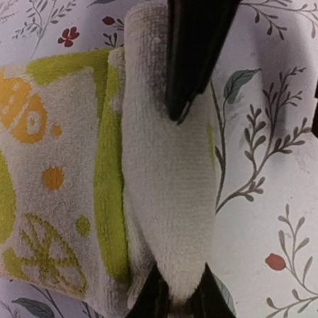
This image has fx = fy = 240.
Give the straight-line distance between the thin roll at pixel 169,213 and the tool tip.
4 centimetres.
